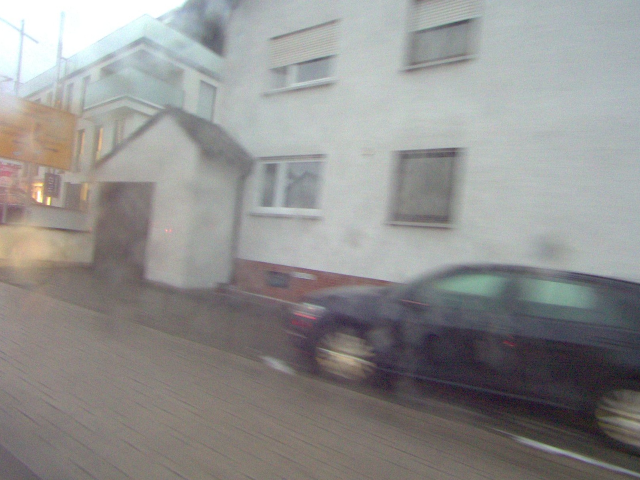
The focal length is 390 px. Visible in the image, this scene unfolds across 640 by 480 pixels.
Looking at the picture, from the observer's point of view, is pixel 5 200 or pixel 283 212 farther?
pixel 5 200

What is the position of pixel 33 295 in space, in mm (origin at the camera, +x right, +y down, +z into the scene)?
(-4818, 888, 6456)

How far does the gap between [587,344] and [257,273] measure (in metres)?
6.80

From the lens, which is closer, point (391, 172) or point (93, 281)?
point (391, 172)

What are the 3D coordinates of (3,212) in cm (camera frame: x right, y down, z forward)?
(-1262, -105, 1532)

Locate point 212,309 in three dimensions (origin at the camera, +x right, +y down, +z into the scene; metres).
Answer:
(-2.49, 1.54, 9.00)

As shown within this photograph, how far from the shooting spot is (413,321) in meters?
3.92

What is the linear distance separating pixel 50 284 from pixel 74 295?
122cm

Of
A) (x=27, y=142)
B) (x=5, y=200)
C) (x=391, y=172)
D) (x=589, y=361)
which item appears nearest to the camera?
(x=589, y=361)

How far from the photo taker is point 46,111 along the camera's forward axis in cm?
989

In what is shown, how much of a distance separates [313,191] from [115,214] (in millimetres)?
5393

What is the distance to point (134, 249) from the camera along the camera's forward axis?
9.71 meters

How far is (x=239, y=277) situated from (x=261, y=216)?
5.04 ft

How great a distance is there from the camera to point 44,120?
9.88 m

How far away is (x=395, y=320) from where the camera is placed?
4034 mm

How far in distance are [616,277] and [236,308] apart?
619cm

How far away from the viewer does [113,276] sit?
9.44m

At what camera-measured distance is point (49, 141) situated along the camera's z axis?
32.8ft

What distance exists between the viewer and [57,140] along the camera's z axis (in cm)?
1012

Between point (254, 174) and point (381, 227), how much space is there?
11.7 ft

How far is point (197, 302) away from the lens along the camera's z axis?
834 centimetres

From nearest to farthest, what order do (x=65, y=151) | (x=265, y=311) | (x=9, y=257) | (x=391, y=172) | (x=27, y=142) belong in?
(x=391, y=172) → (x=265, y=311) → (x=9, y=257) → (x=27, y=142) → (x=65, y=151)

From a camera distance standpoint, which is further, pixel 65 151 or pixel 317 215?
pixel 65 151
